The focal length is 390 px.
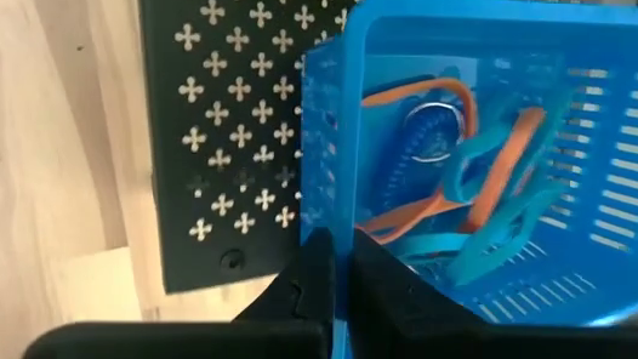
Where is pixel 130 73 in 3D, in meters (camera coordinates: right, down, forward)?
(-0.115, -0.064, 0.233)

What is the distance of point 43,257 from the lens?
0.775ft

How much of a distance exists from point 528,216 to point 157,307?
24.3 cm

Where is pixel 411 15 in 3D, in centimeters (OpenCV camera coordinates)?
(1.9, -3.4, 8.2)

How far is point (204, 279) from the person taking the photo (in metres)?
0.142

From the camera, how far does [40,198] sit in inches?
8.99

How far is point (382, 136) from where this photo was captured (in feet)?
0.502

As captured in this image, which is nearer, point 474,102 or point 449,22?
point 449,22

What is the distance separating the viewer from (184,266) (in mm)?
138

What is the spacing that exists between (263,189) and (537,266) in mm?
132

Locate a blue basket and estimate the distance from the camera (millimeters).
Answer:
(636, 148), 167 millimeters

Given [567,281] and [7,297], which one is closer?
[567,281]

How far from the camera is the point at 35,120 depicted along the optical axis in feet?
0.714

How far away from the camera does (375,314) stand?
0.069 metres

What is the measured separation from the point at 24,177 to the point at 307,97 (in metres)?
0.194

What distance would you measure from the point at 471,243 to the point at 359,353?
9.8 centimetres

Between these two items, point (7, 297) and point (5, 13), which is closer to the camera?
point (5, 13)

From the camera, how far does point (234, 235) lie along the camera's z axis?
0.467 feet
